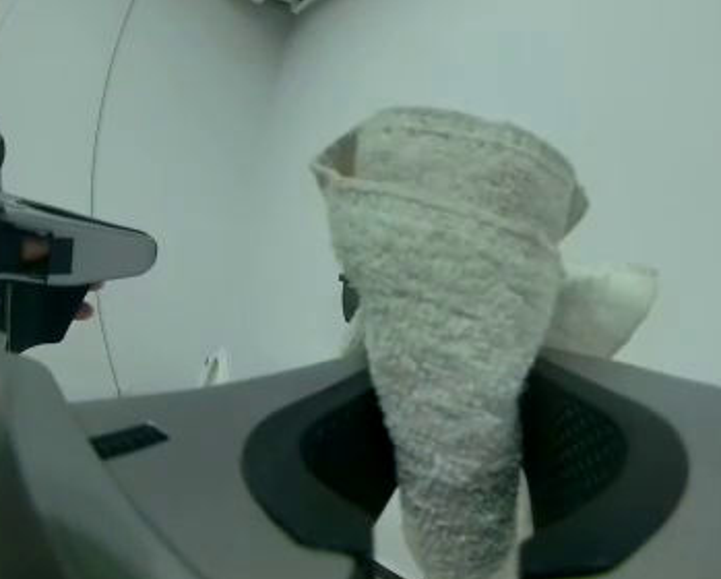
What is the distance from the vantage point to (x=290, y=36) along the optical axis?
1.680 meters

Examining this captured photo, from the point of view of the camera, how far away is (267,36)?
5.377 ft

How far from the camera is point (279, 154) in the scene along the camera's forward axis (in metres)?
1.578

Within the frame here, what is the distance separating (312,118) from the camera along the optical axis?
1.346 m

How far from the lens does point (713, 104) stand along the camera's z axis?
272mm

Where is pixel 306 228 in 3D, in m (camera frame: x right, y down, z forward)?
(-0.230, -0.246, 1.339)

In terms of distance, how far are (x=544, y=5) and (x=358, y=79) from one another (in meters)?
0.794

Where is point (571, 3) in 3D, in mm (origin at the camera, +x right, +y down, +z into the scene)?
(511, -725, 445)

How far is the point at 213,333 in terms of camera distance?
6.008 feet

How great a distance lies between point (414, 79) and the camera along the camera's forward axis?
2.872ft

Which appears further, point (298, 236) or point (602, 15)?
point (298, 236)

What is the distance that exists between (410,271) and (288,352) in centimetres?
144.7

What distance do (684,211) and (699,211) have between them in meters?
0.029

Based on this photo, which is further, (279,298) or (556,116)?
(279,298)

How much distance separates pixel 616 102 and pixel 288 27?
7.062 feet

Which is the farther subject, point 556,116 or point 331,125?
point 331,125

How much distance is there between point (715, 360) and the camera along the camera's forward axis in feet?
1.188
